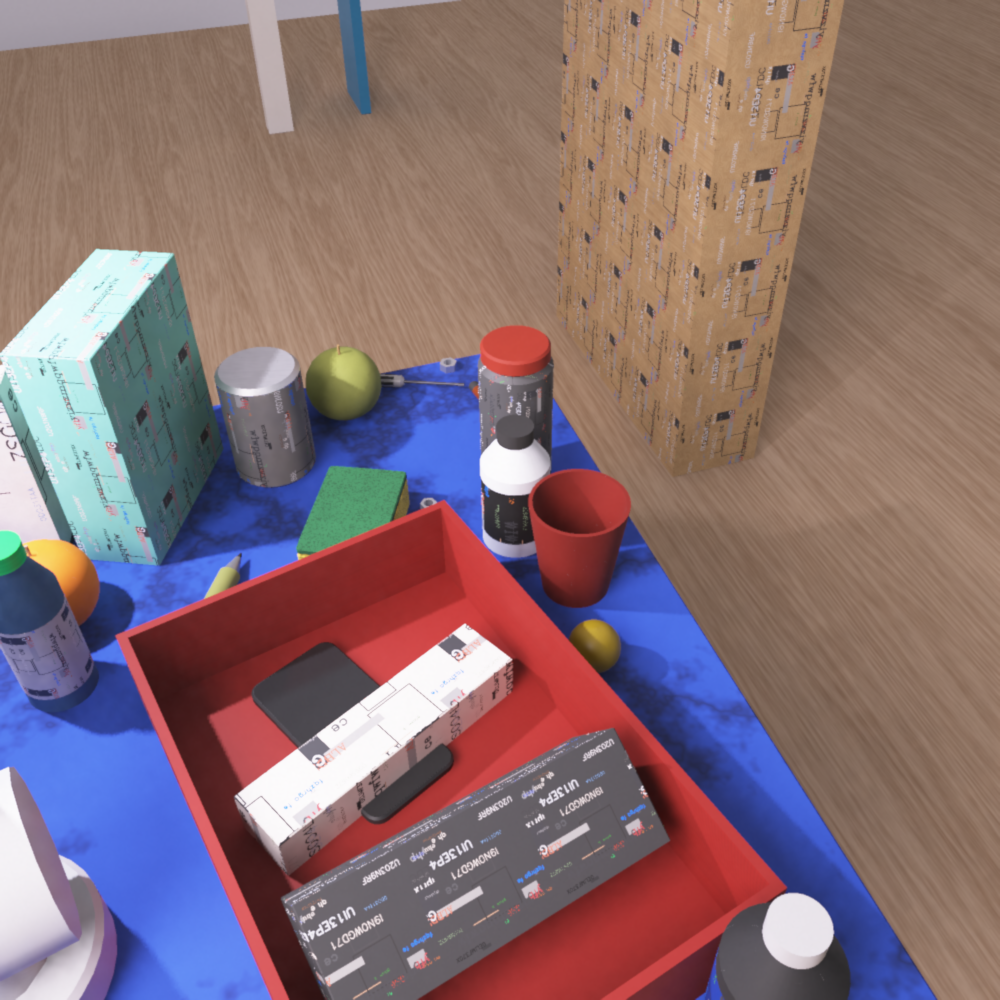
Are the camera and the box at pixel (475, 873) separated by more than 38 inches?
No
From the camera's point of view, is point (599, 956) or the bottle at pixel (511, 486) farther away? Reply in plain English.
Farther: the bottle at pixel (511, 486)
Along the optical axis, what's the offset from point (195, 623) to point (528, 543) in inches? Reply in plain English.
Close to 4.9 inches.
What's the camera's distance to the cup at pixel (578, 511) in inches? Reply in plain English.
31.8 inches.
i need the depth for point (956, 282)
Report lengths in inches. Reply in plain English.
The depth is 106.1 inches.
